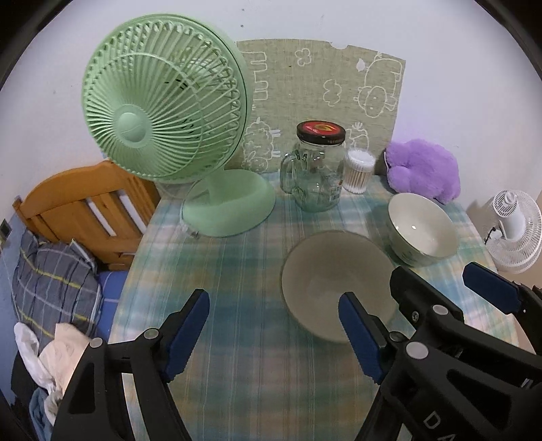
From where the picture was taken, the purple plush at pixel column 423, row 170 is about thirteen inches away.
Subtracting the depth of the point at column 169, row 73 from that of the green fan at pixel column 163, row 115 gives one inch.
The distance from the camera to the patterned mat at pixel column 322, row 85 comes out to twelve inches.
The distance between the lens and the point at column 294, row 338 is nine inches.
The depth of the point at column 180, row 349 is three inches.
The range from the camera to the point at column 306, row 187 is twelve inches.
